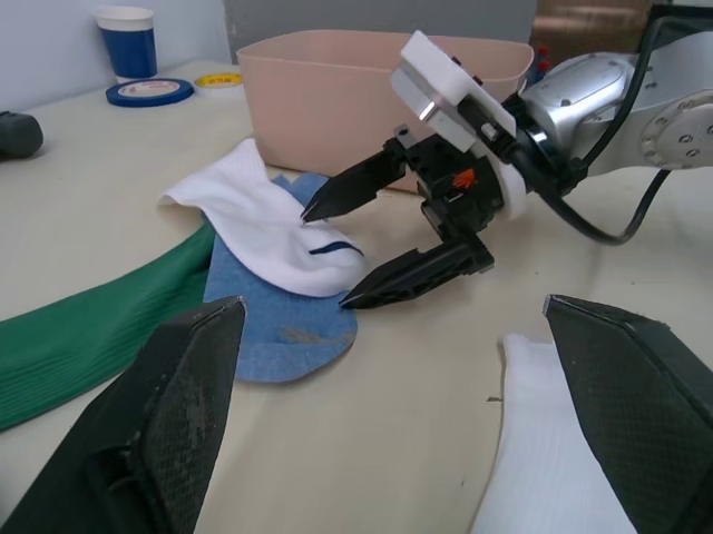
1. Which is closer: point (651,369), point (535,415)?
Point (651,369).
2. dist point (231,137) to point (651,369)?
0.463 m.
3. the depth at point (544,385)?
0.213 m.
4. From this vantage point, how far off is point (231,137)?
0.466 m.
